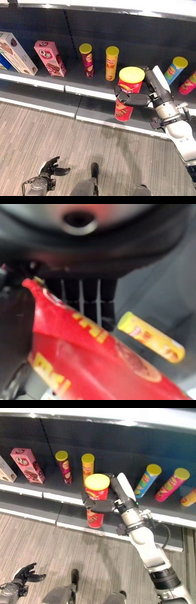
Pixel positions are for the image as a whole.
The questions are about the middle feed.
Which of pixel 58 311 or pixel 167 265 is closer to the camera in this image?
pixel 58 311

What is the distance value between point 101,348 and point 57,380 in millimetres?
34

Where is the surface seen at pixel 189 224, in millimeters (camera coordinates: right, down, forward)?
(261, -221, 383)

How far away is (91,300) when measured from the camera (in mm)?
106

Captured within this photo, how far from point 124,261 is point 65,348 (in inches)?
2.46

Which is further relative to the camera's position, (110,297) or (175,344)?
(175,344)

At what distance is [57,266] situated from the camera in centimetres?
6.2

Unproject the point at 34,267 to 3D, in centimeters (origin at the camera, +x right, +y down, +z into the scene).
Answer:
(-3.2, -1.8, 6.0)

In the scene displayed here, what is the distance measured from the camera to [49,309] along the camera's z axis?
0.087 m

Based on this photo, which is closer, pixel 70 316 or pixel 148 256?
pixel 148 256

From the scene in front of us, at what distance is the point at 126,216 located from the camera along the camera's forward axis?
49 mm

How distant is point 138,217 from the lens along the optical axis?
5.0cm

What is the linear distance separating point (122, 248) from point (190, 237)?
0.458 metres

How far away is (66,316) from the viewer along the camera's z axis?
85mm

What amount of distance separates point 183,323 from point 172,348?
0.143 m

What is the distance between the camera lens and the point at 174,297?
18.67 inches

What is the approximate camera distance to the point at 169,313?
1.649ft
